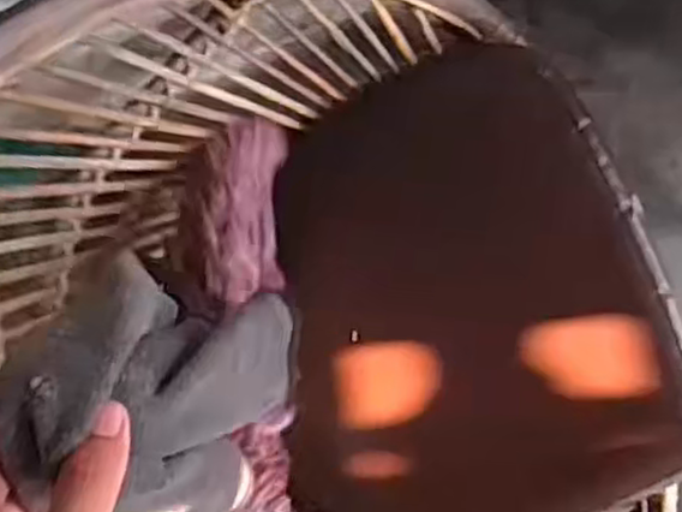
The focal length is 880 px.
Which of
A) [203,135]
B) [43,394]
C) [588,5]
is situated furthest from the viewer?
[588,5]

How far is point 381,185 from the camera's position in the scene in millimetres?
840

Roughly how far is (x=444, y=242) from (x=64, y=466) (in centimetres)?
53.8

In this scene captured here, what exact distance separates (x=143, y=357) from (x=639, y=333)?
46.9 centimetres

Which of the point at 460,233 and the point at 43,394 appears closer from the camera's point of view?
the point at 43,394

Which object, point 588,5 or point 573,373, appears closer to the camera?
point 573,373

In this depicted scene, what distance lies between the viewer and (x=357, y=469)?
30.70 inches

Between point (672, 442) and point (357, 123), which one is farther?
point (357, 123)

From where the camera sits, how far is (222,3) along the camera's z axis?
0.626 meters

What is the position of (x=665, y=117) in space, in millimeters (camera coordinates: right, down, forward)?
(413, -176, 1088)

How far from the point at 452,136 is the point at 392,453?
0.295m

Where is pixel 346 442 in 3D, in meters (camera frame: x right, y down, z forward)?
(0.005, 0.165, 0.784)

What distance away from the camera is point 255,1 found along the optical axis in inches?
25.01

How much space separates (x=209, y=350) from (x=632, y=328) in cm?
43.4

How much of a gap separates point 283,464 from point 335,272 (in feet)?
0.912

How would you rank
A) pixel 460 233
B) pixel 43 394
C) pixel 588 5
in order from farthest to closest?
pixel 588 5
pixel 460 233
pixel 43 394

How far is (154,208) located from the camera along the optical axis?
2.260 ft

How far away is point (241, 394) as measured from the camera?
0.419 meters

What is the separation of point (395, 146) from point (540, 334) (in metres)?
0.233

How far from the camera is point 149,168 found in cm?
67.6

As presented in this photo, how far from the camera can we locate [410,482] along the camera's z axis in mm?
766

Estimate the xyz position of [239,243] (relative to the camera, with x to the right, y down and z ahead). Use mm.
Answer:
(-76, -10, 660)

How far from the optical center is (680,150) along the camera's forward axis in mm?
1084
